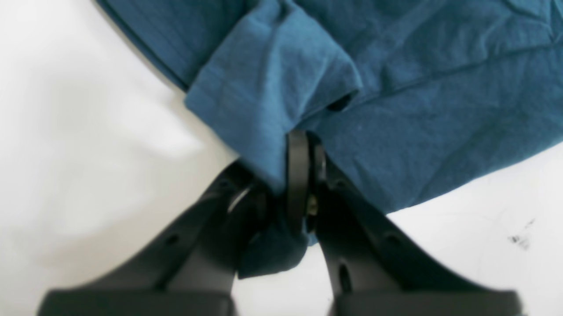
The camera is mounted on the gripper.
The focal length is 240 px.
Prompt: Along the viewing direction, how far away is the spot at (302,296)?
Response: About 4.5 inches.

Prompt: I want to know how far the spot at (123,207) is from the camera.
Response: About 4.5 inches.

Prompt: Measure how far the spot at (70,62) and the spot at (16,262) are from each other.
Response: About 4.1 inches.

Prompt: What distance is there between the spot at (76,268) and the spot at (302,296)?
Response: About 4.5 inches.

